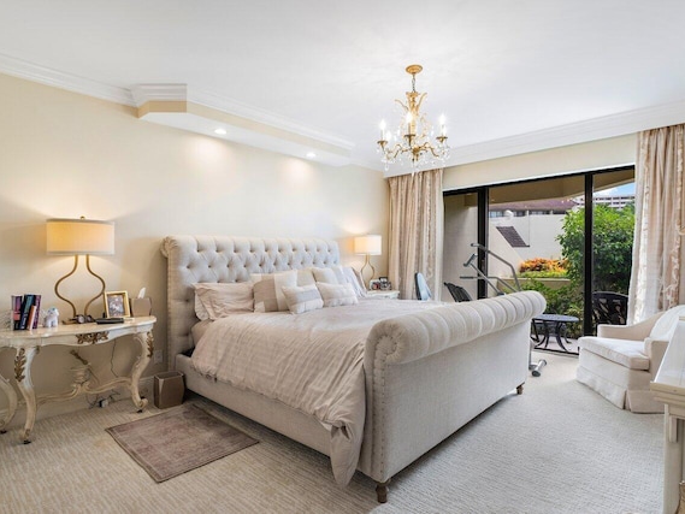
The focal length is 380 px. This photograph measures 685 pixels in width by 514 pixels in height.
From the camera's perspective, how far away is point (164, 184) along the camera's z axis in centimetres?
360

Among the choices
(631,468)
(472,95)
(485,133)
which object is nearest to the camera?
(631,468)

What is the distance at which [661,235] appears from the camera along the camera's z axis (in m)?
3.72

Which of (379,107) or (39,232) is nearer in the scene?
(39,232)

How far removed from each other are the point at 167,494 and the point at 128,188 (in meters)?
2.50

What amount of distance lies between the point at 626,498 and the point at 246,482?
76.8 inches

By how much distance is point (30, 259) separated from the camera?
2.88 meters

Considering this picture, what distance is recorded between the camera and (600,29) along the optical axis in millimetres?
2436

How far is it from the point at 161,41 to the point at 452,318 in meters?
2.62

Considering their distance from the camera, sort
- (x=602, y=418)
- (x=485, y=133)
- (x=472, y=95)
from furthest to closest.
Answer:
(x=485, y=133)
(x=472, y=95)
(x=602, y=418)

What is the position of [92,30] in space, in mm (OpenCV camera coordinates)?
(-1614, -1459, 2466)

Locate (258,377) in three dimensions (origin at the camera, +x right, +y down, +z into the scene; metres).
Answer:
(-0.55, 0.79, 2.52)

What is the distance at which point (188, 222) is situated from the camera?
3.75 m

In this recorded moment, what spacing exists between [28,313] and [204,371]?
1244mm

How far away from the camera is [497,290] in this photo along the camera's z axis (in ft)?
16.7

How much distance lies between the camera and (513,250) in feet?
17.5

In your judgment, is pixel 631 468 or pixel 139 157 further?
pixel 139 157

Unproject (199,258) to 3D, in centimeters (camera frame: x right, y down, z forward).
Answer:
(-134, 1, 359)

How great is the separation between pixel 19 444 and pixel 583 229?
568 cm

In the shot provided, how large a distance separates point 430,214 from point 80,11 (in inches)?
174

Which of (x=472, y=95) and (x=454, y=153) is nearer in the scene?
(x=472, y=95)

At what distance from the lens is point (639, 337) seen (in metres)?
3.54

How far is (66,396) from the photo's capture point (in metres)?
2.76
